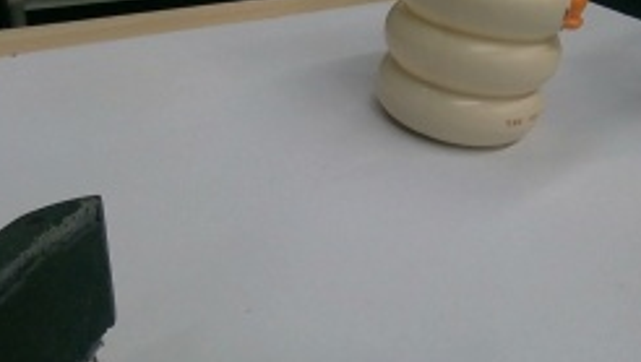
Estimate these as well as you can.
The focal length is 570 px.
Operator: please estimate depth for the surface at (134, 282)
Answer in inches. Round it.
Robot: 8 in.
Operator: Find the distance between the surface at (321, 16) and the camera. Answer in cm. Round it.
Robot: 49 cm.
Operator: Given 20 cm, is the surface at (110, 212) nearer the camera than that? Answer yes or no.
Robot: No.
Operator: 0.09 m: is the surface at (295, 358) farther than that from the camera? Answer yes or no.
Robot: Yes.
